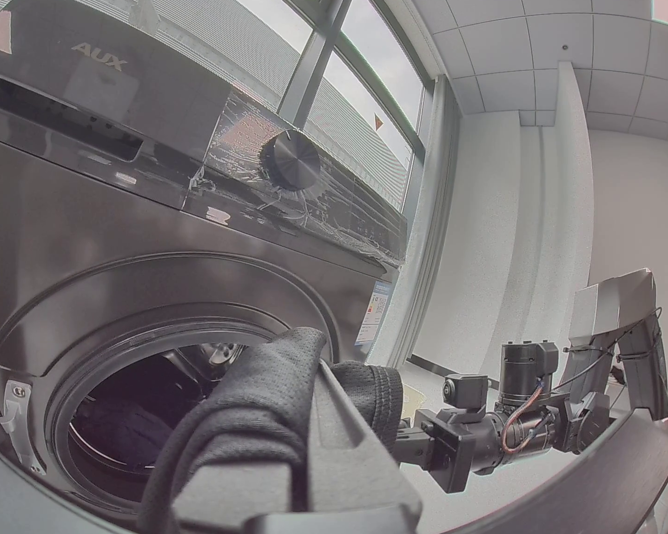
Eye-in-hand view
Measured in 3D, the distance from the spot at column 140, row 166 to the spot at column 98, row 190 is 1.3 in.
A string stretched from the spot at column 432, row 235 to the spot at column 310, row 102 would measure 60.8 in.
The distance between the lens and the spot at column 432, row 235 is 81.1 in.
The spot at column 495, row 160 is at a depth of 84.5 in.
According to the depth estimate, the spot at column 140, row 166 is 4.8 in from the camera.
